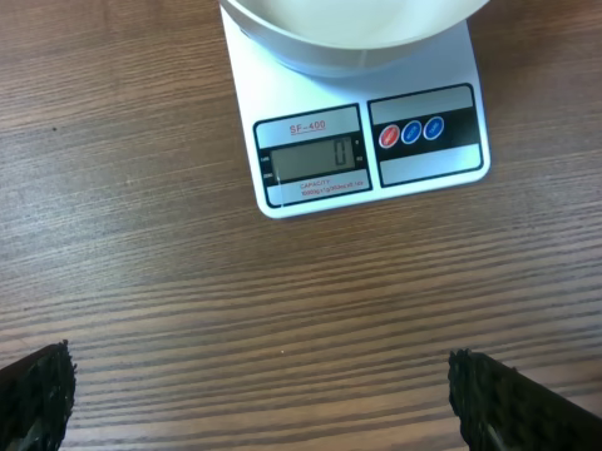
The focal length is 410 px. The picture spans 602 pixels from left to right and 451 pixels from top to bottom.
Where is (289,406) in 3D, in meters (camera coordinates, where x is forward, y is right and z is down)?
(0.270, -0.008, 0.121)

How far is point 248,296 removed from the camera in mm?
271

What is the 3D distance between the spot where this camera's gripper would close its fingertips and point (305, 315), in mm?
180

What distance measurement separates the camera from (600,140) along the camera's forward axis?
0.953 feet

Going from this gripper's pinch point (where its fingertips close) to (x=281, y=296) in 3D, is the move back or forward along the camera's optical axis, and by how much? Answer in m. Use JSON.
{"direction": "forward", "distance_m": 0.178}

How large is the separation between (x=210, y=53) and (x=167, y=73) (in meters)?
0.033

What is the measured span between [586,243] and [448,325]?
10.9 cm

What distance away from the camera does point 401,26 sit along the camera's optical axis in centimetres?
25.6

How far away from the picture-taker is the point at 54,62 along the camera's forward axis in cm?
27.0

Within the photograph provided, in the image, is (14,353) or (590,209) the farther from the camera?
(590,209)

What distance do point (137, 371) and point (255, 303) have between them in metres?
0.091

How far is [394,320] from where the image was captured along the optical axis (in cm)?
27.7

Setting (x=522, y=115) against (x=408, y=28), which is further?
(x=522, y=115)

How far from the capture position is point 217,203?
27.2 cm

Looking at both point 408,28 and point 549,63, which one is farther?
point 549,63

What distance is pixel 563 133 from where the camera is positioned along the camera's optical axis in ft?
0.949

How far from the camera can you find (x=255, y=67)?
0.256 m

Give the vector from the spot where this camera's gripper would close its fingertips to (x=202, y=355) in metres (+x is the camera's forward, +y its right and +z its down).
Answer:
(0.173, -0.058, 0.053)

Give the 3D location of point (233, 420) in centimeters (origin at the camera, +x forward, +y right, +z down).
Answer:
(26.7, -4.5, 13.0)

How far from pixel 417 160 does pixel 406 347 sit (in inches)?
4.85

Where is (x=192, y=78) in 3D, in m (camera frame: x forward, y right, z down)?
(0.275, -0.075, -0.101)

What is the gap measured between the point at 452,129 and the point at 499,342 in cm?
14.5

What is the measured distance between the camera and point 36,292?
0.861 feet

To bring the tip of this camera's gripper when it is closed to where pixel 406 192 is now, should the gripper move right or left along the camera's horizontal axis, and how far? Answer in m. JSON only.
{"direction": "right", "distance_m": 0.075}

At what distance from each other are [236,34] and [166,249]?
0.148 metres
